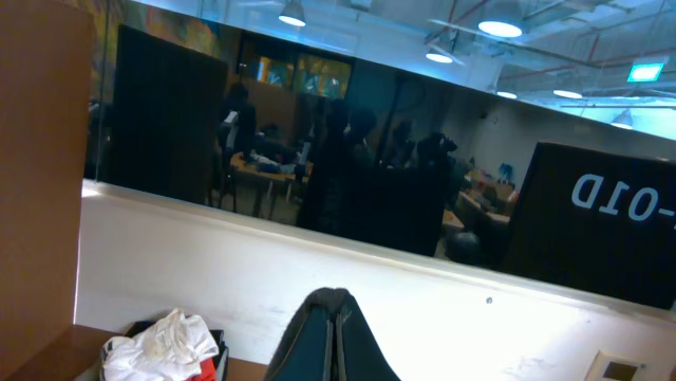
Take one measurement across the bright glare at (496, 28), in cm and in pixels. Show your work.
True size ≈ 10.8 cm
Endpoints: (478, 25), (521, 33)
Apparent size = √((521 - 478)² + (33 - 25)²) = 44 px
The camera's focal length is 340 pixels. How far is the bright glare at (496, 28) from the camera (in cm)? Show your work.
Depth = focal length · true size / apparent size = 340 · 10.8 / 44 = 83.5 cm
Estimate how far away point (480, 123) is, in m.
0.83
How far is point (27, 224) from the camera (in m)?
0.66
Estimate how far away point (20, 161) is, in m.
0.62
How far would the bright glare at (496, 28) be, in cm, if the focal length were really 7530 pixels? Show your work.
Depth = focal length · true size / apparent size = 7530 · 10.8 / 44 = 1848.3 cm
